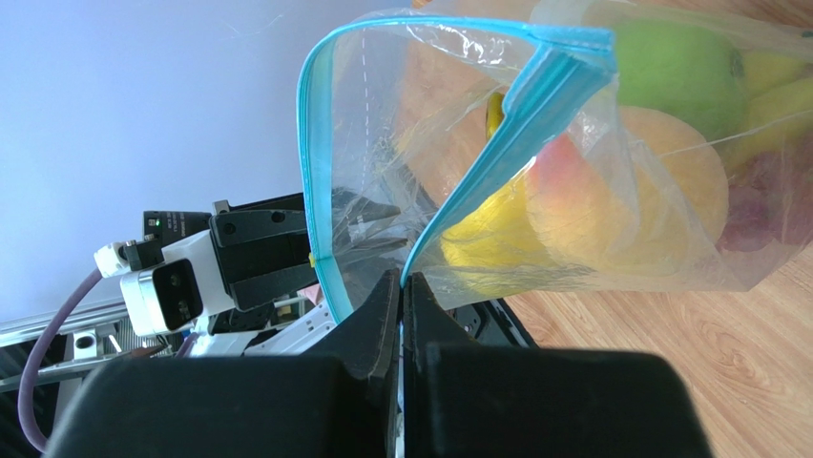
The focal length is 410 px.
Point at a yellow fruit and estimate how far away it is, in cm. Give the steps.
Pixel: (772, 69)
Endpoints: (767, 52), (781, 85)
Size in the image = √((781 − 767)² + (85 − 52)²) = 36 px
Physical size ≈ 1.9 cm
Depth = focal length × physical size ÷ size in the image = 410 × 1.9 ÷ 36 = 21.6 cm
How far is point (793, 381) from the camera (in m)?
0.241
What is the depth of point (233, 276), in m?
0.282
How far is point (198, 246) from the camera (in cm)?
27.7
